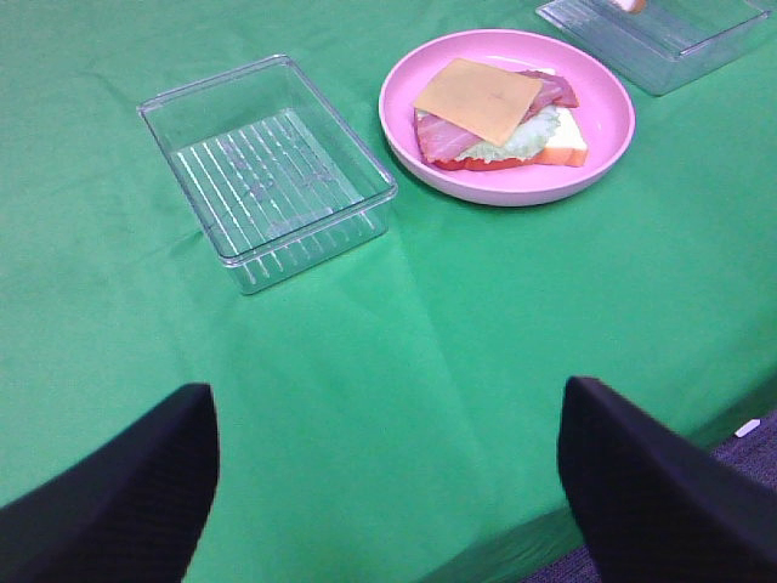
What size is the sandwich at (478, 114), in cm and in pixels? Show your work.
True size ≈ 13.3 cm
Opposite edges: (414, 114), (572, 114)
Size in the image = 572 - 414 = 158 px
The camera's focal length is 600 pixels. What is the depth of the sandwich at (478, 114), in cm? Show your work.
Distance from the camera = focal length * true size / size in the image = 600 * 13.3 / 158 = 50.5 cm
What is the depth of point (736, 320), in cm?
41.0
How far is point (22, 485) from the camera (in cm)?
34.9
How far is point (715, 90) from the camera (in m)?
0.559
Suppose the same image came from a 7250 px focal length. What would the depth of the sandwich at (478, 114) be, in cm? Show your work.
Distance from the camera = focal length * true size / size in the image = 7250 * 13.3 / 158 = 610.3 cm
